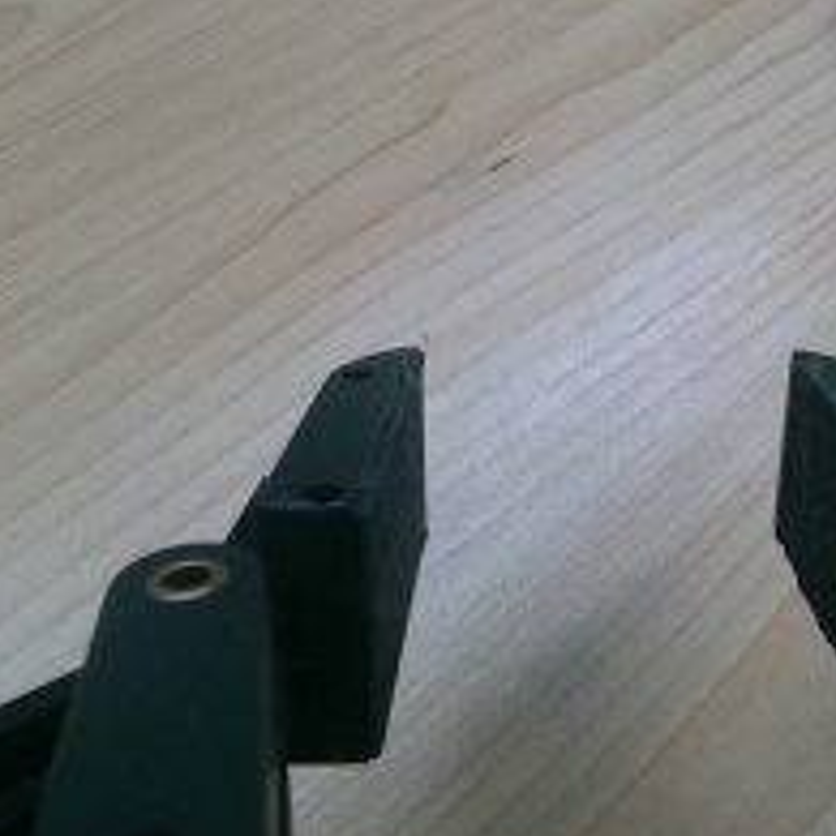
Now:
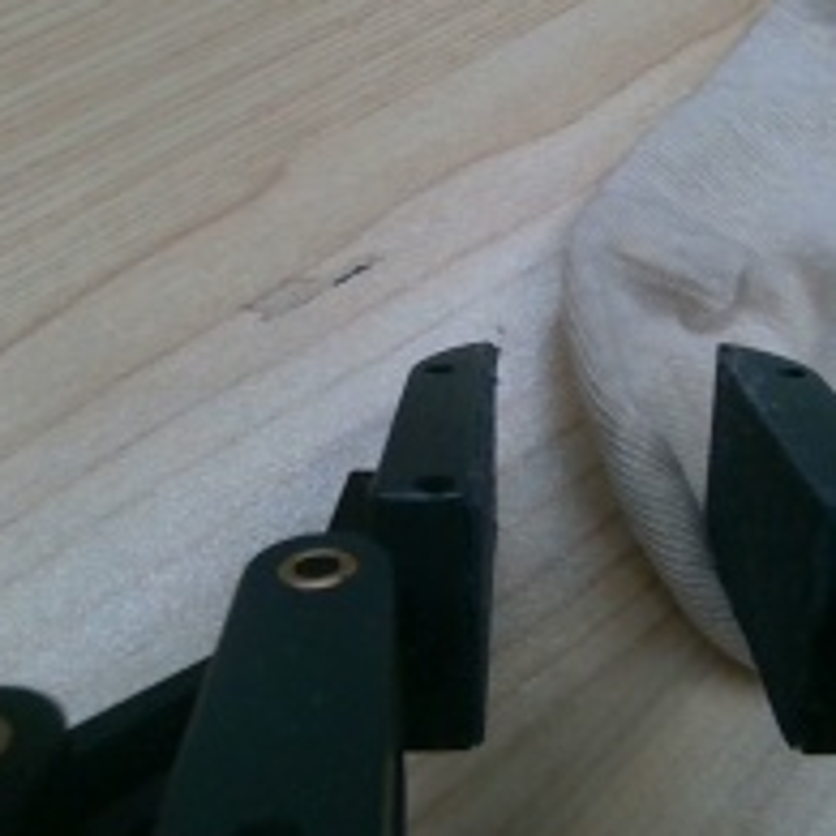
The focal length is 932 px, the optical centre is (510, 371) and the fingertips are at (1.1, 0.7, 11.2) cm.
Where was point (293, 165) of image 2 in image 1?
[452, 102]
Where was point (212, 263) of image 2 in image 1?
[404, 164]
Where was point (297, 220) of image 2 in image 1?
[459, 135]
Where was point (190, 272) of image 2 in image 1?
[390, 170]
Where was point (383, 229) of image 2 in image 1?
[519, 136]
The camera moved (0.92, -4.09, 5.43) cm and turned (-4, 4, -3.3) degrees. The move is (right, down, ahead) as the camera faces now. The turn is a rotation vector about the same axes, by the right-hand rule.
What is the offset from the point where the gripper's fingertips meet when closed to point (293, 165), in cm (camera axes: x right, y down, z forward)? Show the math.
In image 1: (452, 102)
Lens distortion: small
With the camera's turn undone = (452, 102) rotated by (4, -4, 3.3) degrees = (402, 23)
Disparity in y = 23 - 165 = -142 px
Pixels from centre = 23 - 371 = -348 px
Depth = (focal length * move down - pixels from centre * move ahead) / disparity = (932 * (-4.09) - (-348) * 5.43) / (-142) = (-3811.88 - (-1889.64)) / (-142) = -1922.24 / (-142) = 13.5 cm
Right of the camera = (x - centre x) * depth / focal length = (293 - 510) * 13.5 / 932 = -3.1 cm
Down from the camera = (y - centre y) * depth / focal length = (165 - 371) * 13.5 / 932 = -3.0 cm
From the fingertips = (right, down, depth) - fingertips = (-3.1, -3.0, 13.5) - (1.1, 0.7, 11.2) = (-4.2, -3.7, 2.3) cm
Between the fingers? no
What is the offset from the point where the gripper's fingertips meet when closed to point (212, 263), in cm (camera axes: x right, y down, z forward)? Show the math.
In image 1: (404, 164)
Lens distortion: small
With the camera's turn undone = (404, 164) rotated by (4, -4, 3.3) degrees = (349, 84)
Disparity in y = 84 - 263 = -179 px
Pixels from centre = 84 - 371 = -287 px
Depth = (focal length * move down - pixels from centre * move ahead) / disparity = (932 * (-4.09) - (-287) * 5.43) / (-179) = (-3811.88 - (-1558.41)) / (-179) = -2253.47 / (-179) = 12.6 cm
Right of the camera = (x - centre x) * depth / focal length = (212 - 510) * 12.6 / 932 = -4.0 cm
Down from the camera = (y - centre y) * depth / focal length = (263 - 371) * 12.6 / 932 = -1.5 cm
From the fingertips = (right, down, depth) - fingertips = (-4.0, -1.5, 12.6) - (1.1, 0.7, 11.2) = (-5.1, -2.2, 1.4) cm
Between the fingers? no
